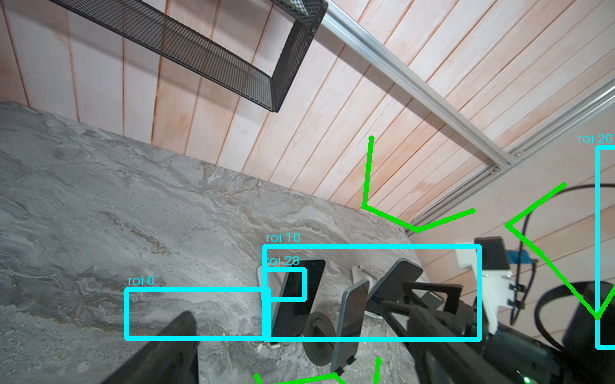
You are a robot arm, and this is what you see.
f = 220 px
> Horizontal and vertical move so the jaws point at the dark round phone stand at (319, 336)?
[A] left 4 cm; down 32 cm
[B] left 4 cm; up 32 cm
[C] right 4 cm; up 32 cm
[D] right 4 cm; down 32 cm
[D]
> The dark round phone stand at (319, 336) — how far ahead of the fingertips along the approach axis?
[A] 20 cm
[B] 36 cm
[A]
